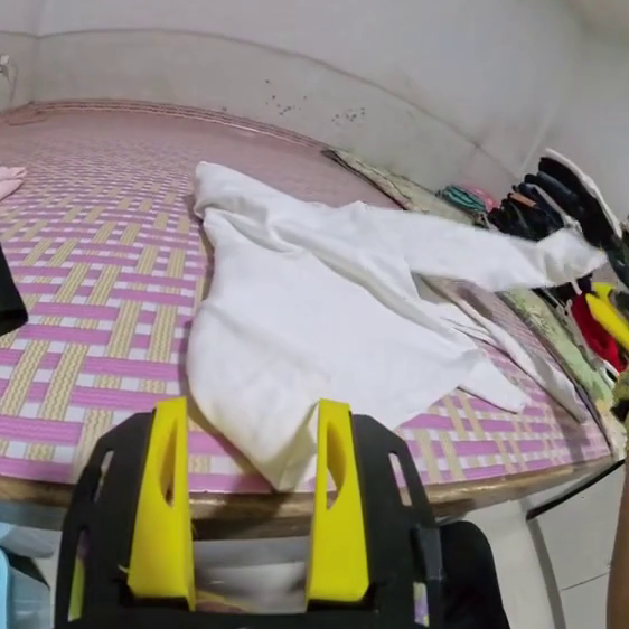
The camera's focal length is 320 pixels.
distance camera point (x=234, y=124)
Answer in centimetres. 184.5 centimetres
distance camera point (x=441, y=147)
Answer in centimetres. 220.7 centimetres
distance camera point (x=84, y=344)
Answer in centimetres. 21.4 centimetres
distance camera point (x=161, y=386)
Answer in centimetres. 21.2 centimetres
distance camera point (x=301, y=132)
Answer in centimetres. 206.0 centimetres
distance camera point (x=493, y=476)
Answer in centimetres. 27.5 centimetres
